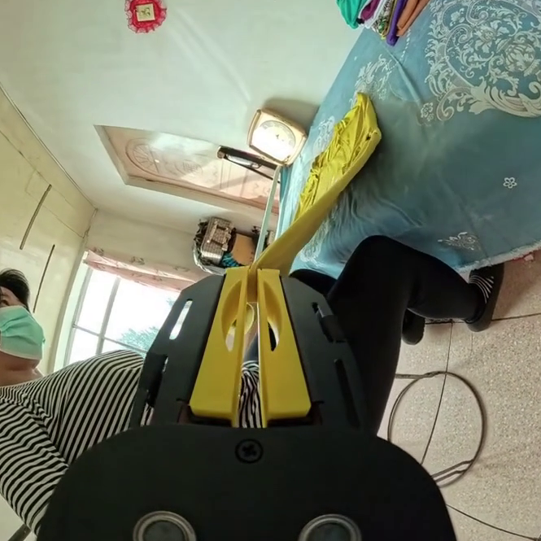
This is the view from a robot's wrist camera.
<question>From this vantage point, how far off is the surface at column 75, row 341? Reply in plain English.</question>
<answer>3.39 m.</answer>
<question>what is the distance from camera to the surface at column 87, row 138 minus the distance to the surface at column 334, row 237
Reply in plain English.</question>
<answer>1.09 m more distance.</answer>
<question>For this image, is the surface at column 294, row 107 less than 0.67 m away from the camera?</question>
<answer>no</answer>
<question>quick q: the surface at column 285, row 173 farther from cam than the surface at column 274, row 106?</question>
<answer>yes</answer>
<question>How far is the surface at column 342, row 284 from where the picture was taken? Reply in plain English.</question>
<answer>0.42 m, roughly.</answer>
<question>I'd like to know the distance between the surface at column 334, row 237 and the surface at column 75, row 341. Reply in plain English.</question>
<answer>approx 5.16 m</answer>
